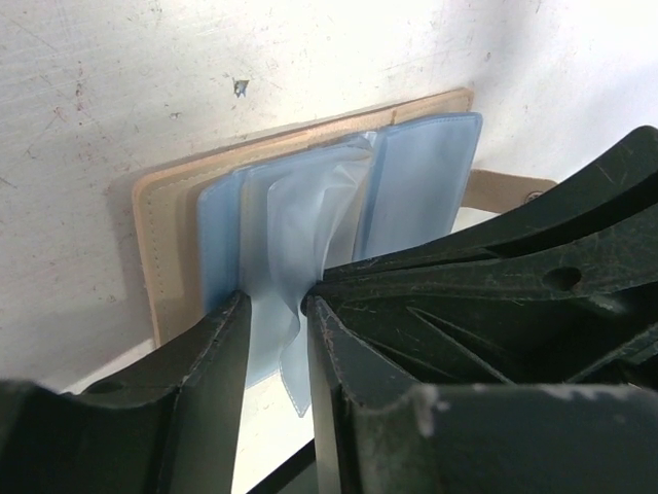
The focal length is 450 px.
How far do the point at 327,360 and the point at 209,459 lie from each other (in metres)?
0.030

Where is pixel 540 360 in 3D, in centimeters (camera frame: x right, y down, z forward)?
(6.7, 3.7, 14.8)

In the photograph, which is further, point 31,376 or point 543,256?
point 543,256

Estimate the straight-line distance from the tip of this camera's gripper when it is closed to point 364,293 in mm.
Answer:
30

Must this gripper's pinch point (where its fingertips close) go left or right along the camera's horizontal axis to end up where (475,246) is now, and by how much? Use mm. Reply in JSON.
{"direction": "right", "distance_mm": 65}

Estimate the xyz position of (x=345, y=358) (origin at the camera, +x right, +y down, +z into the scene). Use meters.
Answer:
(0.003, 0.022, 0.090)

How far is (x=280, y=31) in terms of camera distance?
12.0 centimetres

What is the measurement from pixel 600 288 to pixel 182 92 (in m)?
0.119

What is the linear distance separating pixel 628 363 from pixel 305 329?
10.7 cm

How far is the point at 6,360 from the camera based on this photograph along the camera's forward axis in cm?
10.7

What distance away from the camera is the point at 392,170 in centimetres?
17.8

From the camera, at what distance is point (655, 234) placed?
4.76 inches

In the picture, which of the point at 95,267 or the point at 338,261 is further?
the point at 338,261

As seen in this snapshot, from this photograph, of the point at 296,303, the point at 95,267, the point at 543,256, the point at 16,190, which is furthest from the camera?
the point at 296,303

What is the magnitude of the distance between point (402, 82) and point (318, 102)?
0.043 m

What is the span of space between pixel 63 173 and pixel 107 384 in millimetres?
52

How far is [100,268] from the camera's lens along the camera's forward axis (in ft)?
0.375

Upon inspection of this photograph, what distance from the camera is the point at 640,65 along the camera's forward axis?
1.219 feet

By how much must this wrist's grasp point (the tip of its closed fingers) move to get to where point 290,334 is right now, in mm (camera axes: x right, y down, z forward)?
(2, 17, 31)

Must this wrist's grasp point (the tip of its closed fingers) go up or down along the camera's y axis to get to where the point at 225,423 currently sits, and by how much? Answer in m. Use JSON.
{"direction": "down", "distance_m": 0.023}

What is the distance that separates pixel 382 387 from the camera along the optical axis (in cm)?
7.4

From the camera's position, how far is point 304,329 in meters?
0.182

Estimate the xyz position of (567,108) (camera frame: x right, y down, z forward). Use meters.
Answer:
(0.155, -0.090, 0.303)

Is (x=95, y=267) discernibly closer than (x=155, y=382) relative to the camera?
No

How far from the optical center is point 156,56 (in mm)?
100

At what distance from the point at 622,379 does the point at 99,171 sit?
0.152 meters

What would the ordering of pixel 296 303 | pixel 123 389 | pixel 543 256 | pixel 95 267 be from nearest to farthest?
pixel 123 389
pixel 95 267
pixel 543 256
pixel 296 303
